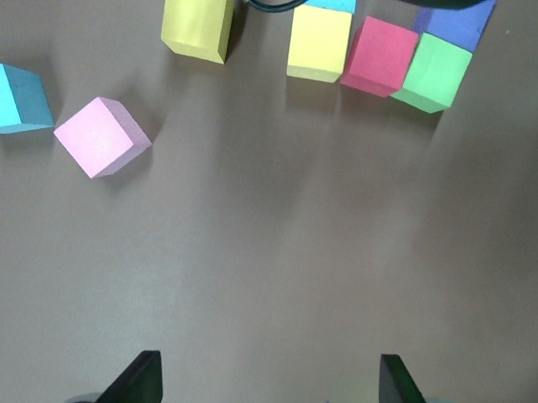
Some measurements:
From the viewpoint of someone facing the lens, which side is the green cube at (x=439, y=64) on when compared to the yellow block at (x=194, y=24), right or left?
left

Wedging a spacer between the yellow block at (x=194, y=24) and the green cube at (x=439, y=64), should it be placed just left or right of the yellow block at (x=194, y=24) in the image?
right

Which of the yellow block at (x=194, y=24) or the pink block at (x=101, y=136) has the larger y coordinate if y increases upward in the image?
the yellow block

